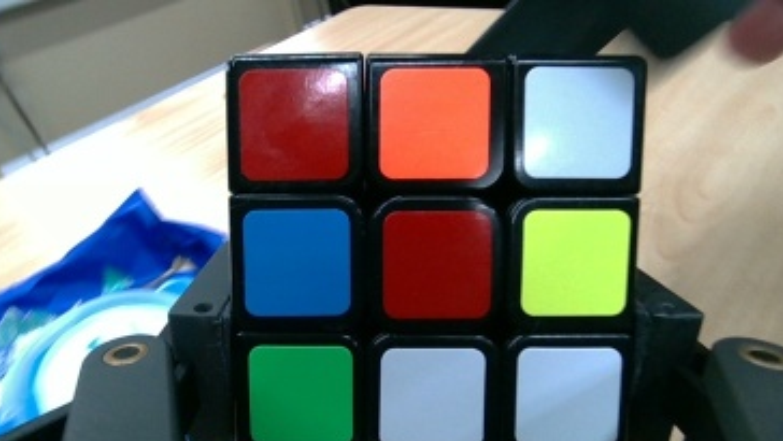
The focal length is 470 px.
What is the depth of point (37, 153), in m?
1.369
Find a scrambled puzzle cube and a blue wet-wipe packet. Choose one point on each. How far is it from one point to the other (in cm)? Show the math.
Scrambled puzzle cube: pixel (435, 171), depth ~ 6.6 cm
Blue wet-wipe packet: pixel (20, 338), depth ~ 20.5 cm
Offset in the image plane ~ 16.9 cm
Depth offset = 20.5 - 6.6 = 13.9 cm
Distance = sqrt(offset in the image plane**2 + depth offset**2) = sqrt(16.9**2 + 13.9**2) = 21.9 cm
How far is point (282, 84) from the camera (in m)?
0.065
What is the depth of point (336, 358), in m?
0.071
